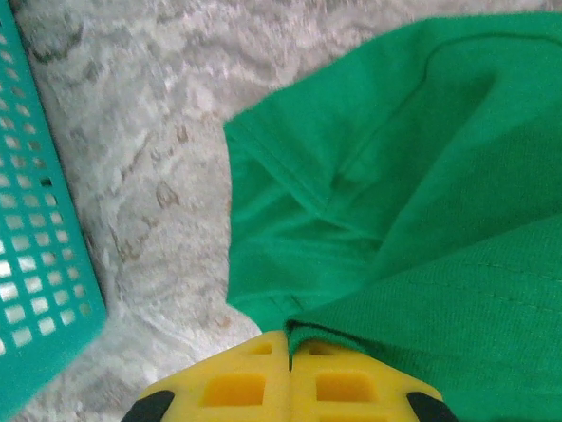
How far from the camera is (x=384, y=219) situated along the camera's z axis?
0.149 m

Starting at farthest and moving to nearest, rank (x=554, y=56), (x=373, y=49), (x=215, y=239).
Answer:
1. (x=215, y=239)
2. (x=373, y=49)
3. (x=554, y=56)

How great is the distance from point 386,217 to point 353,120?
4.1cm

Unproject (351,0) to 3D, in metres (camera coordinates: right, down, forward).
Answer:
(0.030, -0.088, 0.155)

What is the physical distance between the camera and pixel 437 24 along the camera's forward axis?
135 mm

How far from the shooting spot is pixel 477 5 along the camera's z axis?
0.451 ft

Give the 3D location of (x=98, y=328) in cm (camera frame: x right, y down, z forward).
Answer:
(-10.7, 6.8, 21.6)

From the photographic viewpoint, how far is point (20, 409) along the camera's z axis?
16.0 centimetres

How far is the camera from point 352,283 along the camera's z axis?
15.6 centimetres

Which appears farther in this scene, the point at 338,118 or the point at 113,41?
the point at 113,41

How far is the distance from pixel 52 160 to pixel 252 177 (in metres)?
0.130

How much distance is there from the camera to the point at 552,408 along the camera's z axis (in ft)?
0.432

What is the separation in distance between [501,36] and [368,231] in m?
0.082

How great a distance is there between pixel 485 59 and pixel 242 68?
10.3 cm

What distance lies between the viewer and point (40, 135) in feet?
0.706

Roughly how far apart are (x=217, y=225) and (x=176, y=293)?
4.9 centimetres

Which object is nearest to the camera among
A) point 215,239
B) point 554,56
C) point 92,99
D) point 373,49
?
point 554,56

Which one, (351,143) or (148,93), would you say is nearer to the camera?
(351,143)

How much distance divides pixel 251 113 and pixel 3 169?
0.416ft

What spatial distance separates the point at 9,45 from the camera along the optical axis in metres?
0.215

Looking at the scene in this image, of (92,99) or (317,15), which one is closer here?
(317,15)

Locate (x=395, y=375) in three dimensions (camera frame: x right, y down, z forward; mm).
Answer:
(21, 30, 68)

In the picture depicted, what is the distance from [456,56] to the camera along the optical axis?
12.9 cm
